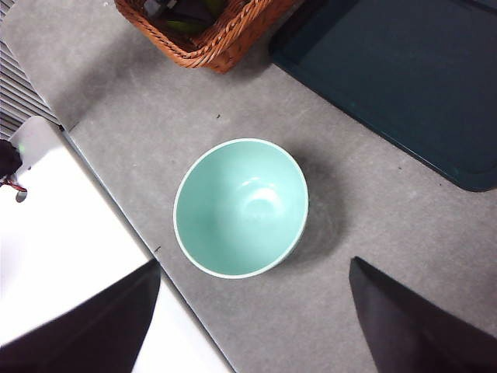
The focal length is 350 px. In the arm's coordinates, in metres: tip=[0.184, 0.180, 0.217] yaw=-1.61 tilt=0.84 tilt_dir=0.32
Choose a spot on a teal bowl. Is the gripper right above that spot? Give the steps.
Teal bowl: at (242, 201)
Spot straight below the gripper: (339, 307)
Offset right in the picture ≈ -0.086 m
Offset up in the picture ≈ 0.101 m
Picture right, in the arm's axes = (cos(yaw), sin(yaw)) = (cos(-1.61), sin(-1.61)) = (-0.039, -0.999)
Picture up, in the arm's axes = (-sin(yaw), cos(yaw)) = (0.999, -0.039)
Move = offset right · picture right + offset up · picture up = -0.086 · (-0.039, -0.999) + 0.101 · (0.999, -0.039) = (0.104, 0.082) m
Goal = tip + move = (0.184, 0.180) + (0.104, 0.082) = (0.288, 0.262) m
Length of the move = √(0.104² + 0.082²) = 0.132 m
Lined up (within 0.02 m)? 0.132 ≥ 0.02, so no
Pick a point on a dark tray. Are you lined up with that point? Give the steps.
Dark tray: at (408, 66)
Spot straight below the gripper: (339, 307)
Offset right in the picture ≈ 0.085 m
Offset up in the picture ≈ 0.217 m
Picture right, in the arm's axes = (cos(yaw), sin(yaw)) = (cos(-1.61), sin(-1.61)) = (-0.039, -0.999)
Picture up, in the arm's axes = (-sin(yaw), cos(yaw)) = (0.999, -0.039)
Move = offset right · picture right + offset up · picture up = 0.085 · (-0.039, -0.999) + 0.217 · (0.999, -0.039) = (0.213, -0.093) m
Goal = tip + move = (0.184, 0.180) + (0.213, -0.093) = (0.397, 0.087) m
Length of the move = √(0.213² + (-0.093)²) = 0.232 m
Lined up (within 0.02 m)? 0.232 ≥ 0.02, so no
